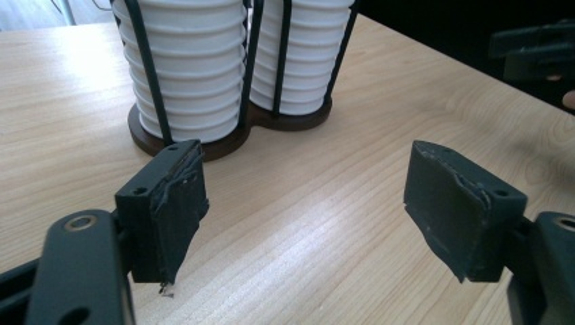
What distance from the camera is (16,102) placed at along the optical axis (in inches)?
10.26

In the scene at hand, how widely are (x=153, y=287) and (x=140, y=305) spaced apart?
0.011m

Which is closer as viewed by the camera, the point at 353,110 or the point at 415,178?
the point at 415,178

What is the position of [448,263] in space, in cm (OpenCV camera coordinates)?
(4.6, 2.9, 8.4)

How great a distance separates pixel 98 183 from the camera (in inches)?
8.42

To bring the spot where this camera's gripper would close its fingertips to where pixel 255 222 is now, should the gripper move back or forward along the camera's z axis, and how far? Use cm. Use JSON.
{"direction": "forward", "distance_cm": 10.1}

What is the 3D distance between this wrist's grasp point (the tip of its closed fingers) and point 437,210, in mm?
44

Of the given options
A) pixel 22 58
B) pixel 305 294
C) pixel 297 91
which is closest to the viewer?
pixel 305 294

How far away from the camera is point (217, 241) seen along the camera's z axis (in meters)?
0.198

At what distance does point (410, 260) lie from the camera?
21.2 centimetres

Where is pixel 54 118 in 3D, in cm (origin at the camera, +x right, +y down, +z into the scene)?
(-20.2, -3.8, 25.4)

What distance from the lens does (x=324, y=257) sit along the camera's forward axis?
202mm

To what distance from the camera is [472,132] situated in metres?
0.351

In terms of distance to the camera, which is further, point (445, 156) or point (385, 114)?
point (385, 114)

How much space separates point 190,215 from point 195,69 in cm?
13.8

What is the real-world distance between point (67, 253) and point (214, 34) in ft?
0.549

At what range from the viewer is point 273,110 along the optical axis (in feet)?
0.921

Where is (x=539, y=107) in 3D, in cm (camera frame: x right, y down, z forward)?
(37.1, -8.1, 43.1)

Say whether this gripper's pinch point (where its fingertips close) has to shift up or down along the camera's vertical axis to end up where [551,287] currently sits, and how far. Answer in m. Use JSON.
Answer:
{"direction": "down", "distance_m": 0.022}

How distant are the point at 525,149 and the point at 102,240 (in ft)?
1.397

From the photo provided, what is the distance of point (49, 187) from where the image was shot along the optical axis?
20.5 centimetres

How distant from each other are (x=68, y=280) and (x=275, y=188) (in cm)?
18.8

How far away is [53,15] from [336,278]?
88.03 inches

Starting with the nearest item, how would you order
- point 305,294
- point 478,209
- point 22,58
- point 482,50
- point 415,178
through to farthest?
1. point 478,209
2. point 415,178
3. point 305,294
4. point 22,58
5. point 482,50

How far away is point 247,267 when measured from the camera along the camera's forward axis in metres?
0.189

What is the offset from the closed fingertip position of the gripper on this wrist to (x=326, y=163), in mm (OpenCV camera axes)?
(26, -1, 158)
